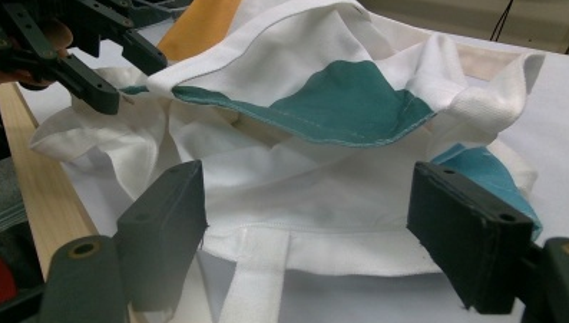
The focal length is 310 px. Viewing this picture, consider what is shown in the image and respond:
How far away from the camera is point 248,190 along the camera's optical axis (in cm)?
19.8

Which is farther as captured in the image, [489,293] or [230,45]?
[230,45]

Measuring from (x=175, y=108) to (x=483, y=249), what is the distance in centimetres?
21.5

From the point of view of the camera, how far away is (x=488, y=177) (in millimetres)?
163

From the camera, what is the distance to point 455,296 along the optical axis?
0.530 feet

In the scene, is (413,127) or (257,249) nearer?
(413,127)

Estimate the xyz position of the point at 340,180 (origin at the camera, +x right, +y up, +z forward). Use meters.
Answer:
(0.037, -0.012, 0.207)

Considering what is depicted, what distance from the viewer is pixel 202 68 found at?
197mm

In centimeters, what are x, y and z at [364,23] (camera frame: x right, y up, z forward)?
(7.3, 12.6, 28.5)

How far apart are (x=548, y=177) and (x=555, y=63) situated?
218 mm

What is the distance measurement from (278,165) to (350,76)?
8.4 centimetres

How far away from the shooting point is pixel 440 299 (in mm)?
161

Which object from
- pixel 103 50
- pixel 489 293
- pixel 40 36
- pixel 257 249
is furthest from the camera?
pixel 103 50

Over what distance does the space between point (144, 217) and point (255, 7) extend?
0.234 metres

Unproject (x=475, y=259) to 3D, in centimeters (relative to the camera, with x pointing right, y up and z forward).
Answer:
(4.2, -2.1, 6.8)

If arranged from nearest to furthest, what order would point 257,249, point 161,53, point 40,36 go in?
point 257,249
point 40,36
point 161,53

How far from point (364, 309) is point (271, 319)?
2.34 inches

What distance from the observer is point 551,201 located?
20.6 cm

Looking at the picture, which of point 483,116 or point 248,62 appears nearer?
point 483,116

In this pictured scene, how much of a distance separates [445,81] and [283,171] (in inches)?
4.03

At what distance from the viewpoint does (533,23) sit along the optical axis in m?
1.195

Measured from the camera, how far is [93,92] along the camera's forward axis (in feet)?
0.632

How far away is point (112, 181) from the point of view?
0.804 feet
